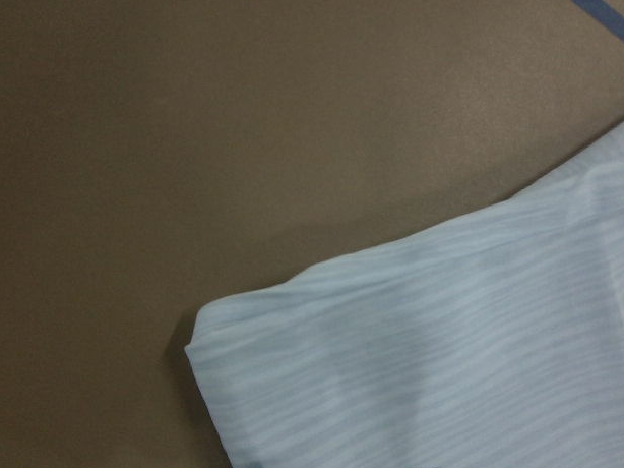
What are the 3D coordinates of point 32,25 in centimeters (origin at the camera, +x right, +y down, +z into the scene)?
(-8.9, -6.6, 15.0)

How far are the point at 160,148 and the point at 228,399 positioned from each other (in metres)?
0.084

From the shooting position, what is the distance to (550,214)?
6.82 inches

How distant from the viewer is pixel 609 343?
184mm

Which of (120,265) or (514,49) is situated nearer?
(120,265)

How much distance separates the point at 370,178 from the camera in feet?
0.570

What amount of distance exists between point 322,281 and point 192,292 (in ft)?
0.142

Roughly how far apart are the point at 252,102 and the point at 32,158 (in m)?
0.073

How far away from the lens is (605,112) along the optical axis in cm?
20.1

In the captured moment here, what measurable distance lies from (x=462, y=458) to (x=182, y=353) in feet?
0.349

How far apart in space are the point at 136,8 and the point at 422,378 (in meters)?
0.159

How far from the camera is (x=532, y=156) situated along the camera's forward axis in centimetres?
19.1

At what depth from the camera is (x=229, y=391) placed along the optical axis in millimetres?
145

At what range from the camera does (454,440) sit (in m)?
0.168

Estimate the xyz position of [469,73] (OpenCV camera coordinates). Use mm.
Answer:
(61, -63, 186)

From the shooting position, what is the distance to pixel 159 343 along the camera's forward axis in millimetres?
152

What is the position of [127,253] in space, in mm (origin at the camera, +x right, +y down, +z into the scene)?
(-59, 6, 152)

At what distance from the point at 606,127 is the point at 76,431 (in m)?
0.231

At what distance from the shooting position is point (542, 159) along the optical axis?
0.631 ft

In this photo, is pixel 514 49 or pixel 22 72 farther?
pixel 514 49

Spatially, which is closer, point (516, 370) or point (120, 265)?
point (120, 265)
